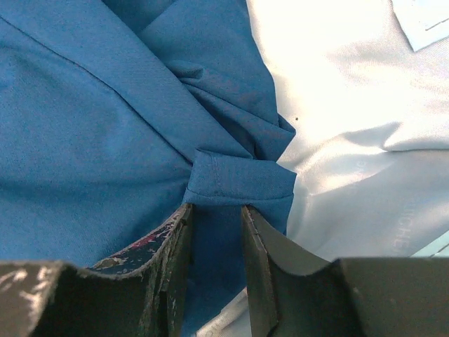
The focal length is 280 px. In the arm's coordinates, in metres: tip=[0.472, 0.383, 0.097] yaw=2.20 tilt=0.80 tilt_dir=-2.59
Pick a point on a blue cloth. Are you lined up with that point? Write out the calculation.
Blue cloth: pixel (137, 103)
Going straight down, the gripper lands at: (217, 208)
Offset right in the image ≈ -0.042 m
Offset up in the image ≈ 0.055 m
Image right, in the arm's axes = (cos(yaw), sin(yaw)) = (cos(2.20), sin(2.20)) = (-0.589, 0.808)
Image up, in the arm's axes = (-sin(yaw), cos(yaw)) = (-0.808, -0.589)
Move = offset right * image right + offset up * image up = -0.042 * (-0.589, 0.808) + 0.055 * (-0.808, -0.589) = (-0.020, -0.066) m
Goal = tip + move = (0.472, 0.383) + (-0.020, -0.066) = (0.452, 0.317) m
Length of the move = sqrt((-0.020)^2 + (-0.066)^2) = 0.069 m
Lined up (within 0.02 m)? 0.069 >= 0.02, so no
